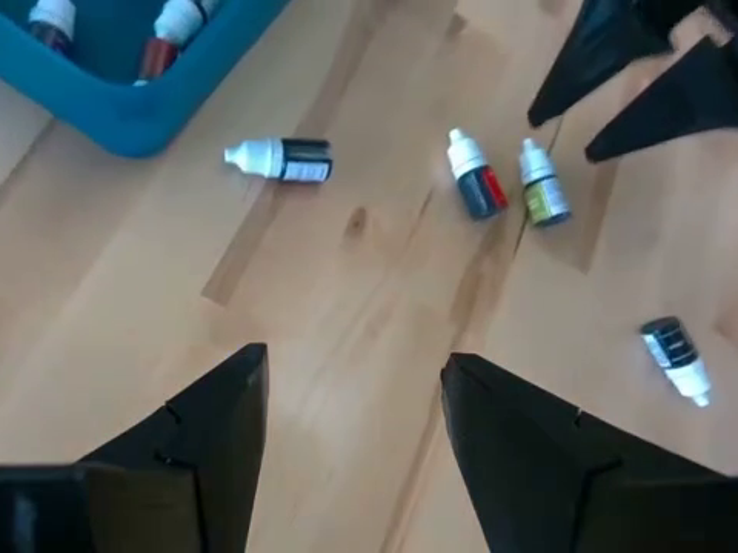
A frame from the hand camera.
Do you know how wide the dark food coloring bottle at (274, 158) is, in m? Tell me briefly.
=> Something like 0.018 m.
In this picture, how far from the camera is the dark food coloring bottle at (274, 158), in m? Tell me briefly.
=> Close to 0.222 m.
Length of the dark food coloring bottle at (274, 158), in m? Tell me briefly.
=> 0.048 m.
